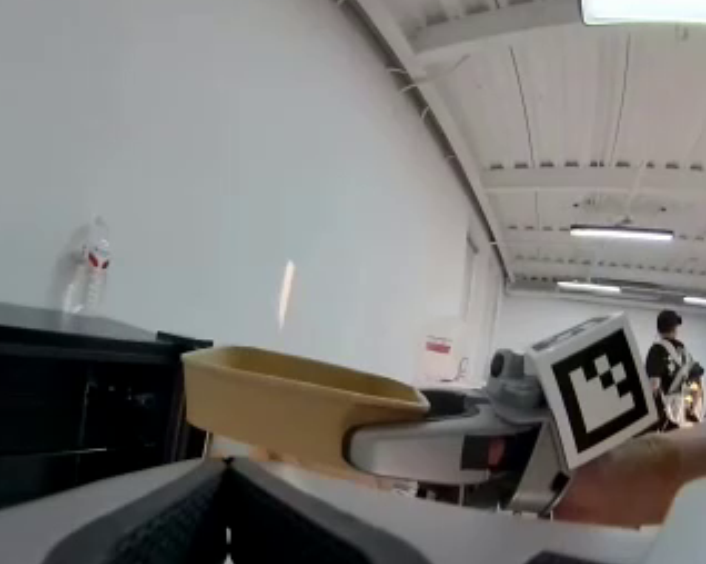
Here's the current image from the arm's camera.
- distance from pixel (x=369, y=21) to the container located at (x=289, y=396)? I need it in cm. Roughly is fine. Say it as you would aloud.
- Two hundred twenty-six centimetres
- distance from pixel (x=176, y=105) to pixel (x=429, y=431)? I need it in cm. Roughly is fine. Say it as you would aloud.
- Ninety-six centimetres
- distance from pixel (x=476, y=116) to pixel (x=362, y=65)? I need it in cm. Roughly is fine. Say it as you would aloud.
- One hundred thirty-seven centimetres
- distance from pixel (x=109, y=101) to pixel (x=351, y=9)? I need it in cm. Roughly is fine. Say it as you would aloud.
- One hundred sixty-four centimetres
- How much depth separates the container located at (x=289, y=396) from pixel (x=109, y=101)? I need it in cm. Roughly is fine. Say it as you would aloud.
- Forty-one centimetres
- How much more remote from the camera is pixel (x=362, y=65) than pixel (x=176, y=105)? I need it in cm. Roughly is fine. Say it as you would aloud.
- Ninety-six centimetres
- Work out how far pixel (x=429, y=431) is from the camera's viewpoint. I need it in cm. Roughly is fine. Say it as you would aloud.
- Eighteen centimetres
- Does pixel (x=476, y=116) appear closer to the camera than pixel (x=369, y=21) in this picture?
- No
